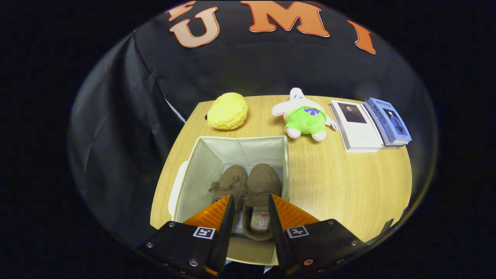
Planning a pinch grasp: is the yellow plush cushion narrower than the 0.28m finger gap? yes
Quick one: depth of the yellow plush cushion, in metres? 0.415m
Estimate the distance that separates the yellow plush cushion located at [227, 111] and the storage box located at [201, 162]. I need it in metres. 0.233m
Where along the depth axis is the storage box, counting from the camera, in metres? 0.269m
